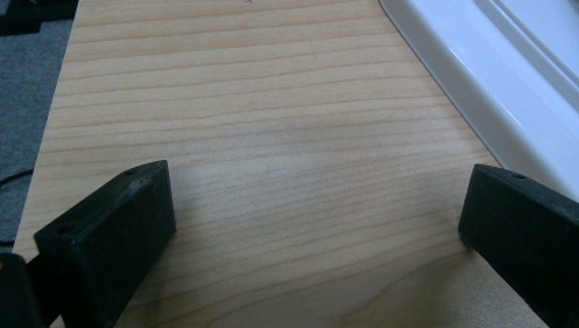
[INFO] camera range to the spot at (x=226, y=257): 3.7 in
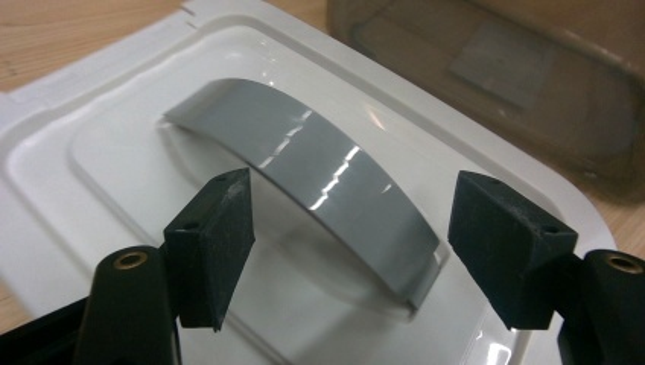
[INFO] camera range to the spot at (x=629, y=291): 2.2 in
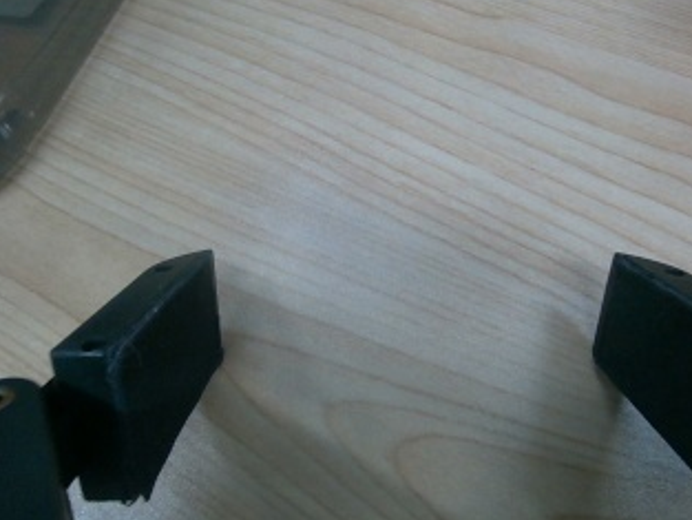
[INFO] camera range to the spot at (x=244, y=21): 6.0 in
